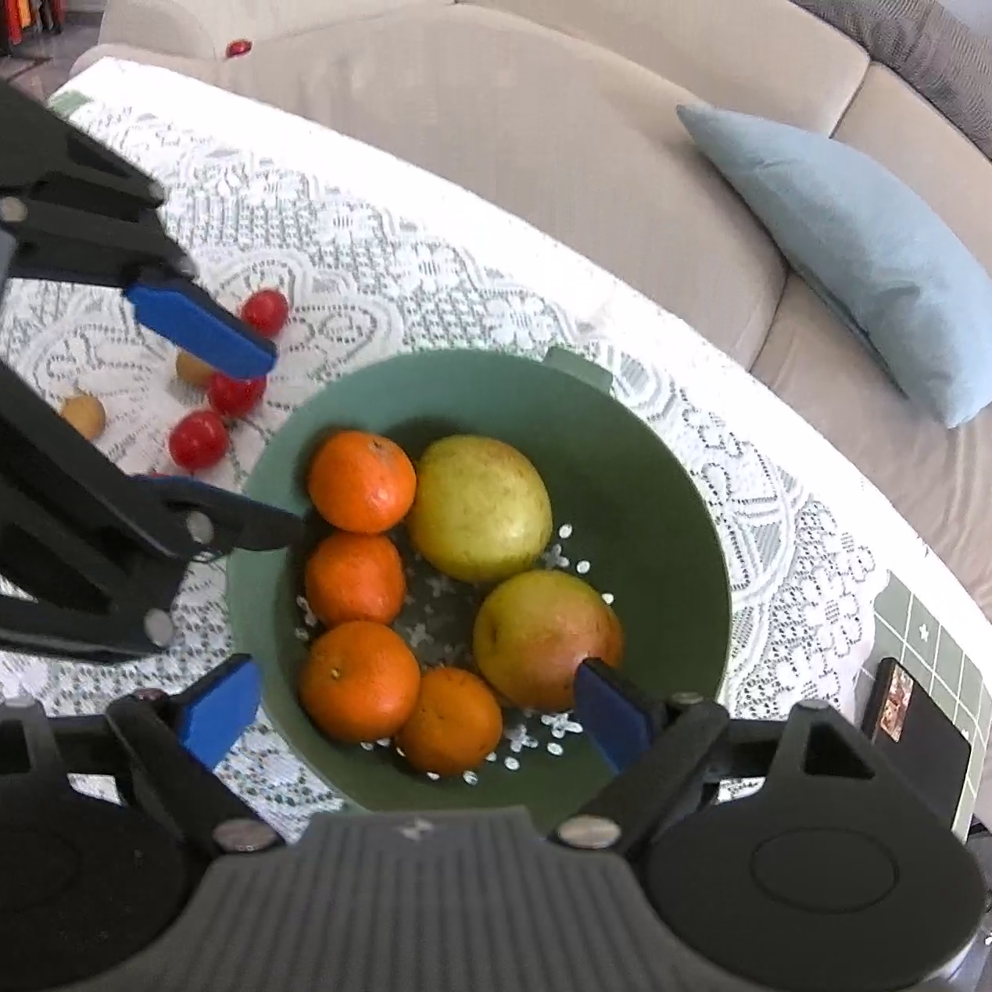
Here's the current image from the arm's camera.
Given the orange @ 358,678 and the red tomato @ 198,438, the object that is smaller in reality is the red tomato.
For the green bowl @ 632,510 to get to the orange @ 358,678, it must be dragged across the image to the left.
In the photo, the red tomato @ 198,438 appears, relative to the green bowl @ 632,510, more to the left.
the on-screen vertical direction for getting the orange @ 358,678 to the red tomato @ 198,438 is up
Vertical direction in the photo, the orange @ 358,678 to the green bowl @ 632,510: up.
